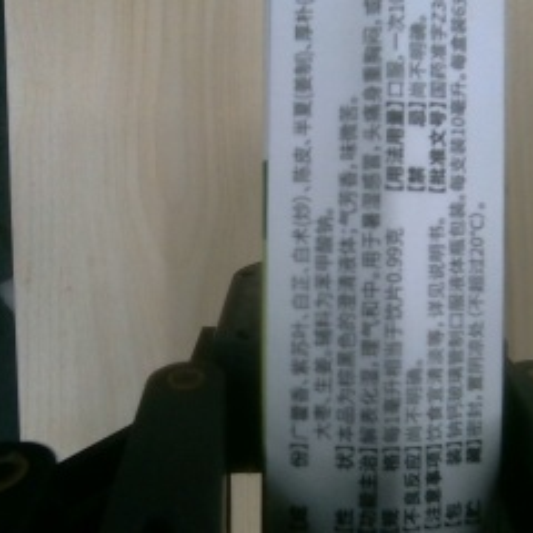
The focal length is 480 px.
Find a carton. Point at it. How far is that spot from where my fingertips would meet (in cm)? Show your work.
Where the fingertips would meet: pixel (330, 294), depth ≈ 11.2 cm
Carton: pixel (383, 267), depth ≈ 6.4 cm
Forward = object depth − fingertip depth = 6.4 − 11.2 = -4.8 cm
Right of the fingertips ≈ 0.3 cm
Down from the fingertips ≈ -0.6 cm
Total distance = √(forward² + right² + down²) = √((-4.8)² + 0.3² + (-0.6)²) = 4.8 cm
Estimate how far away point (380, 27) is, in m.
0.062
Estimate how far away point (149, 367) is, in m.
0.185
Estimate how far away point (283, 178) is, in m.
0.063
